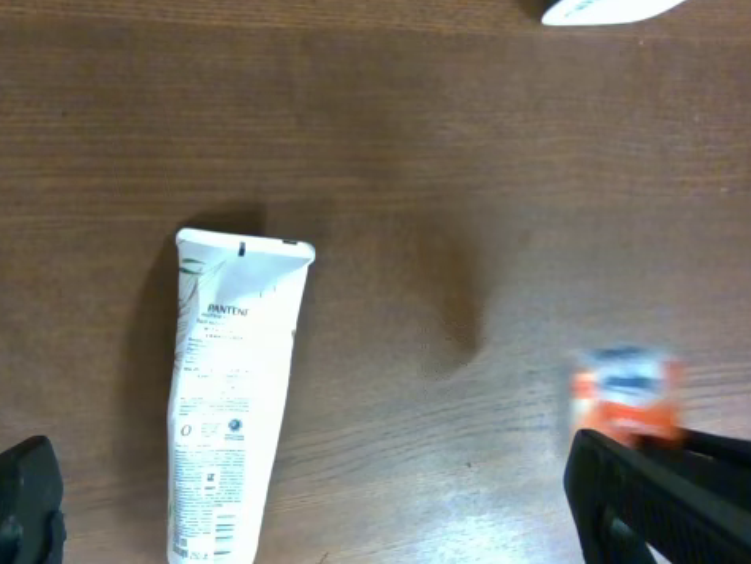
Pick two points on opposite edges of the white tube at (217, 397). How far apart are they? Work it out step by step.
True size ~ 6.0 cm
Edges: (172, 395), (284, 400)
Apparent size = sqrt((284 - 172)**2 + (400 - 395)**2) = 112 px
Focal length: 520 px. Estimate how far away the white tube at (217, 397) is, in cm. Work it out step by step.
Depth = focal length * true size / apparent size = 520 * 6.0 / 112 = 27.9 cm
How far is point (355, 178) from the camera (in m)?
0.304
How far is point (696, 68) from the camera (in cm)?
35.2
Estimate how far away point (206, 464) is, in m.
0.271
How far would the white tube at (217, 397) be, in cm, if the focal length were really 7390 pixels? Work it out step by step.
Depth = focal length * true size / apparent size = 7390 * 6.0 / 112 = 395.9 cm
